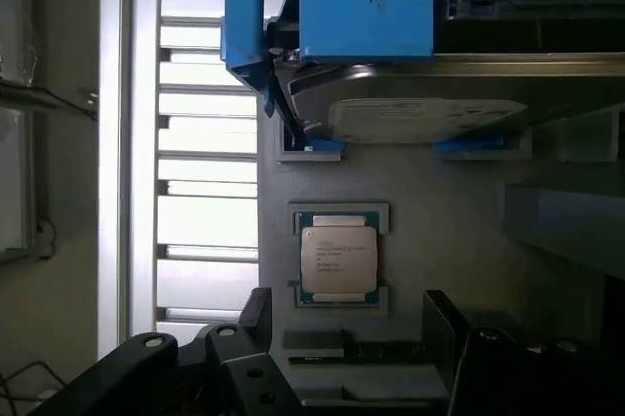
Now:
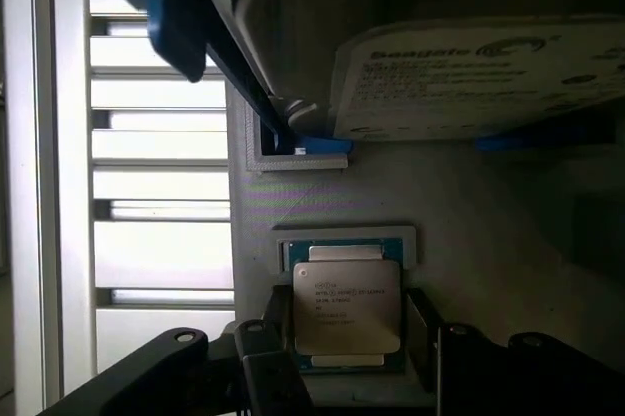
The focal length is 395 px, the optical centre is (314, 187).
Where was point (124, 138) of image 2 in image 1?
[182, 136]
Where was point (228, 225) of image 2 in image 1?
[255, 201]
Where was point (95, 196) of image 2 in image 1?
[159, 177]
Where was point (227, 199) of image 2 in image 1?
[255, 182]
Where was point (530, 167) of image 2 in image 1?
[472, 164]
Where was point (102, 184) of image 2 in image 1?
[164, 169]
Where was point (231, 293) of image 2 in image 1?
[256, 250]
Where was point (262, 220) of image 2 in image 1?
[280, 197]
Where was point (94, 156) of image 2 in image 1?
[159, 148]
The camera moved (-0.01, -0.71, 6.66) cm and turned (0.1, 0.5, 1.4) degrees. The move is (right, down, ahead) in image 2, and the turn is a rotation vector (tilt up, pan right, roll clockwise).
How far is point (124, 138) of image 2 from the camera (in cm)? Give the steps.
Match in image 1: (182, 136)
Lens distortion: small
With the camera's turn undone = (182, 136) rotated by (-0.1, -0.5, -1.4) degrees = (177, 140)
Parallax in x = 177 - 124 = 53 px
Pixels from centre = 177 - 314 = -137 px
Depth = (focal length × move right - pixels from centre × move ahead) / parallax = (395 × (-0.01) - (-137) × 6.66) / 53 = (-3.95 - (-912.42)) / 53 = 908.47 / 53 = 17.1 cm
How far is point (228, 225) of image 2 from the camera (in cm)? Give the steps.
Match in image 1: (255, 201)
Lens distortion: small
With the camera's turn undone = (255, 201) rotated by (-0.1, -0.5, -1.4) degrees = (252, 203)
Parallax in x = 252 - 228 = 24 px
Pixels from centre = 252 - 314 = -62 px
Depth = (focal length × move right - pixels from centre × move ahead) / parallax = (395 × (-0.01) - (-62) × 6.66) / 24 = (-3.95 - (-412.92)) / 24 = 408.97 / 24 = 17.0 cm
